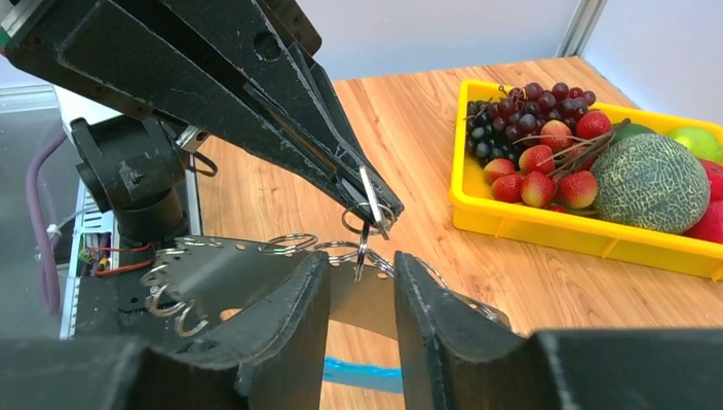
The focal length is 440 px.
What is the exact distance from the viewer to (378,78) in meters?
0.726

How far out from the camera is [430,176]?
579mm

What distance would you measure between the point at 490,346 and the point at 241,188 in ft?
1.633

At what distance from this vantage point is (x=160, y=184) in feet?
1.273

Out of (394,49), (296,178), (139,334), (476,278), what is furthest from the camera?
(394,49)

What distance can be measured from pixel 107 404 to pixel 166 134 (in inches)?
15.74

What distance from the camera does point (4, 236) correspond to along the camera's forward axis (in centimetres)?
45.9

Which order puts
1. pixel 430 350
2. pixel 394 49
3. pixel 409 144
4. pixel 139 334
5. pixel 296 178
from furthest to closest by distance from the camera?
pixel 394 49, pixel 409 144, pixel 296 178, pixel 139 334, pixel 430 350

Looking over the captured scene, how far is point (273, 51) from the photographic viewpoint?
0.458 feet

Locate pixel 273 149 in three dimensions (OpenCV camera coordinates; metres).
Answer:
(-0.030, -0.019, 0.152)

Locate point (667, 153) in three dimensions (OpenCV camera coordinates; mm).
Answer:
(318, -53, 452)

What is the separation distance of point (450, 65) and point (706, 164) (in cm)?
43.8

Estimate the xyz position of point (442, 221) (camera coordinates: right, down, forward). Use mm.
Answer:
(97, 20, 527)

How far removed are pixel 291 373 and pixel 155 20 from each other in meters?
0.105

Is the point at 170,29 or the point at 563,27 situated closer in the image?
the point at 170,29

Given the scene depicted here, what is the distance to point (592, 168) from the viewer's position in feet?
1.670

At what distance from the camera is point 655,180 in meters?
0.447

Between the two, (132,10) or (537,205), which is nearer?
(132,10)

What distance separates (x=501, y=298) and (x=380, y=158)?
0.242 meters

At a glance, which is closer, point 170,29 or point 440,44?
point 170,29

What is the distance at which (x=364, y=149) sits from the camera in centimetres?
60.5

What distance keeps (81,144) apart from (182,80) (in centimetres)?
27.6

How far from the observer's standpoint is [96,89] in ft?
0.433
